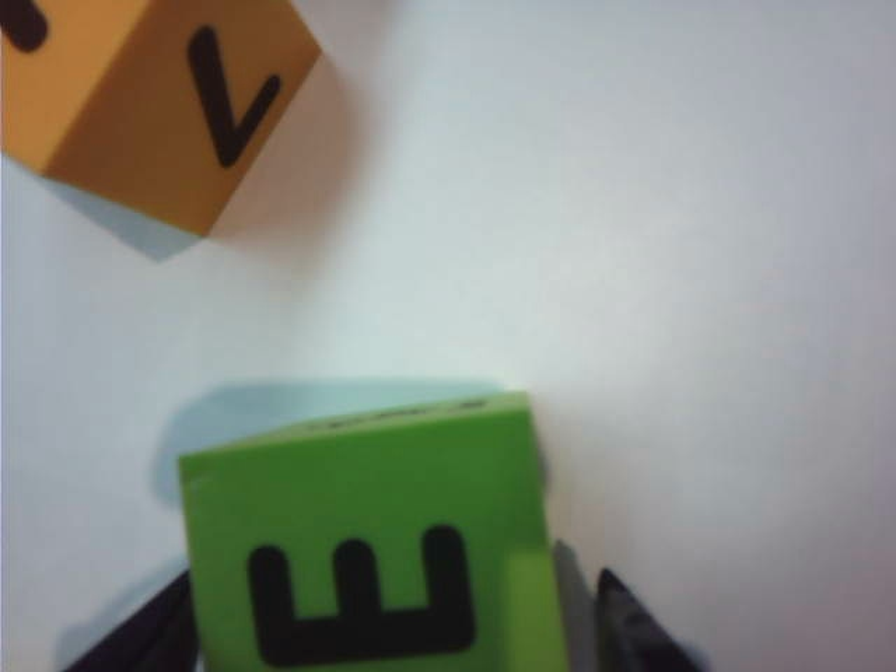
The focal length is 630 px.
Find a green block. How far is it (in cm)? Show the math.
Pixel: (371, 542)
Endpoints: (192, 578), (544, 531)
Span in pixels = √((544 - 192)² + (578 - 531)²) = 355 px
True span ≈ 4.9 cm
Distance from the camera = focal length × true span / span in pixels = 630 × 4.9 / 355 = 8.7 cm
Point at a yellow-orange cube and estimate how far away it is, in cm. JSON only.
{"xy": [144, 104], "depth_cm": 10.6}
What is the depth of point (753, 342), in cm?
13.3
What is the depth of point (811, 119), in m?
0.134
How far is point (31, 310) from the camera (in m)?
0.148
